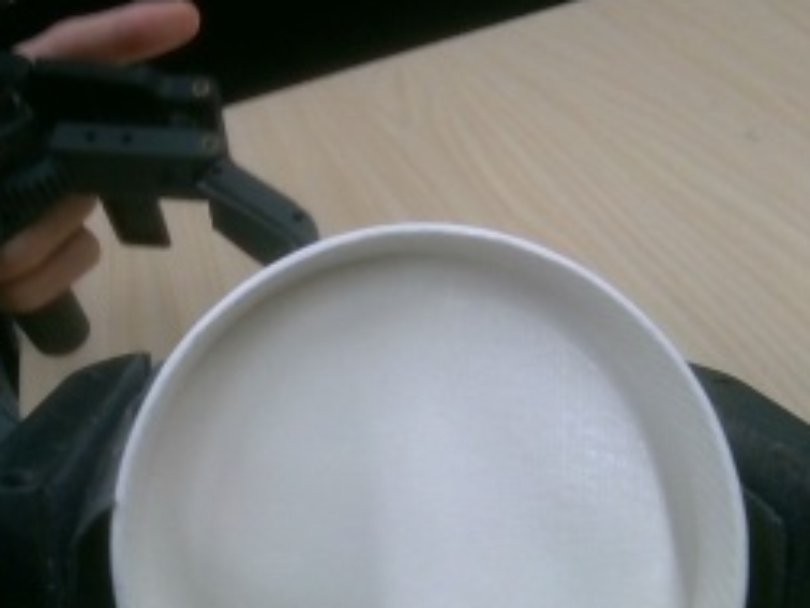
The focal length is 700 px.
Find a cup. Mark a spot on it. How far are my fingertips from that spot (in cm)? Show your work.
Where the fingertips would meet: pixel (381, 401), depth ~ 11.2 cm
Cup: pixel (435, 493), depth ~ 8.0 cm
Forward = object depth - fingertip depth = 8.0 - 11.2 = -3.2 cm
Right of the fingertips ~ 0.4 cm
Down from the fingertips ~ 0.8 cm
Total distance = sqrt(forward**2 + right**2 + down**2) = sqrt((-3.2)**2 + 0.4**2 + 0.8**2) = 3.3 cm
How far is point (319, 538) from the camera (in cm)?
7.9
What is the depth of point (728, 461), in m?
0.07
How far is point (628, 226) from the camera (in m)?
0.33
